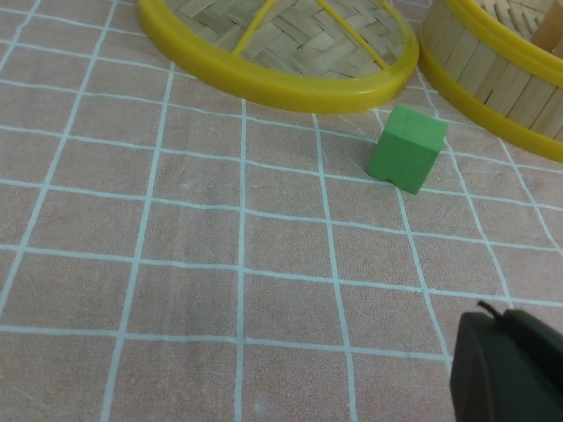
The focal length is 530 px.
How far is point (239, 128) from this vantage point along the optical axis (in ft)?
1.090

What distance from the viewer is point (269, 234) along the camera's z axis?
27.7cm

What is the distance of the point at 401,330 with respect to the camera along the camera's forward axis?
0.833 feet

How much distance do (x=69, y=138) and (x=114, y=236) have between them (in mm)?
74

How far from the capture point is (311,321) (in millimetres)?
245

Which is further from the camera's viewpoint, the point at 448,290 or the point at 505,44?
the point at 505,44

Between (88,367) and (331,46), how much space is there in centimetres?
27.3

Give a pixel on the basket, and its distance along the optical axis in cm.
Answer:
(542, 111), 37.4 cm

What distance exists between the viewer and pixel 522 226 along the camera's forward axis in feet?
1.090

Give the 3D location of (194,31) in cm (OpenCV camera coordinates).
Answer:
(-5.9, -12.2, 36.2)

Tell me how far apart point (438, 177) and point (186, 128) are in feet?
0.541

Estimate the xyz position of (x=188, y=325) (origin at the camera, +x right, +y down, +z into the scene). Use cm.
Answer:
(-4.0, 5.0, 22.9)

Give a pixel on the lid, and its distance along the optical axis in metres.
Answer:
(272, 53), 0.362 metres

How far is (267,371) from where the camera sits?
0.223 m

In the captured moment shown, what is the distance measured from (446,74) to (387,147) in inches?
5.47

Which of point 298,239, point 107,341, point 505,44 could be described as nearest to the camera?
point 107,341

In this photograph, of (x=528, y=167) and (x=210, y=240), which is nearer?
(x=210, y=240)

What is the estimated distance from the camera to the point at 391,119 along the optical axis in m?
0.318

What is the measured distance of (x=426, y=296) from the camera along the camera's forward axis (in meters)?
0.273
